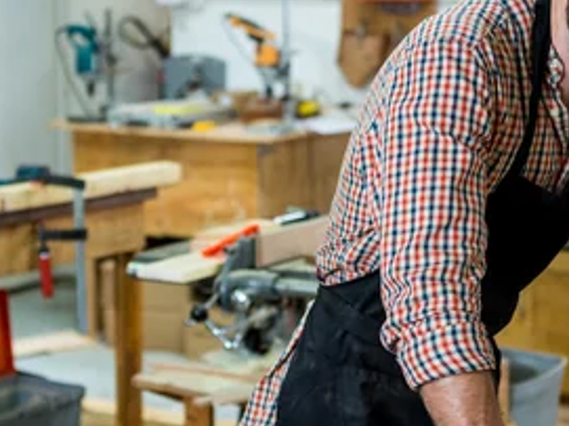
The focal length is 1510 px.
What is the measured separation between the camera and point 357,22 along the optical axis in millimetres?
6261

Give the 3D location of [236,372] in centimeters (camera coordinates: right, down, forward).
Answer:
(-11, 37, 345)

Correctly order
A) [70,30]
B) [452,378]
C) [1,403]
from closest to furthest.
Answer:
[452,378], [1,403], [70,30]

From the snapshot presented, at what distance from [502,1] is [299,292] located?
1.21m

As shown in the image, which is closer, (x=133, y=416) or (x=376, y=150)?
(x=376, y=150)

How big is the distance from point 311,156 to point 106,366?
3.73 ft

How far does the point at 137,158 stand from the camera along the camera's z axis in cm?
589

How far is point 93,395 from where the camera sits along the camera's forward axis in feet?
17.1

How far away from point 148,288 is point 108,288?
207 millimetres

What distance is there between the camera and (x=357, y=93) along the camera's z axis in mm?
6348

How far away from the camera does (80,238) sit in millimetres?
3692

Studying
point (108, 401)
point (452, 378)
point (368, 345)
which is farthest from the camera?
point (108, 401)

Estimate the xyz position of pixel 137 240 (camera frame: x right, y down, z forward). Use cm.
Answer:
(-40, 7, 408)

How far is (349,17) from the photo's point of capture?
6.26 meters

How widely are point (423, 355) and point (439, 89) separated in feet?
1.01

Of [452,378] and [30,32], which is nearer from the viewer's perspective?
[452,378]

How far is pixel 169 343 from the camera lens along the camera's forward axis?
584 cm

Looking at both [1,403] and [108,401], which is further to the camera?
[108,401]

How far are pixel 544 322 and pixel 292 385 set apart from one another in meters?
2.87

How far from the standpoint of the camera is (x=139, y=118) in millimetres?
5877

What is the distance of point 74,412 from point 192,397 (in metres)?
0.74

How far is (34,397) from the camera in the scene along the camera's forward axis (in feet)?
13.1

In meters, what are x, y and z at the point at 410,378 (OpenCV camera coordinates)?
(0.14, 0.18, 1.66)
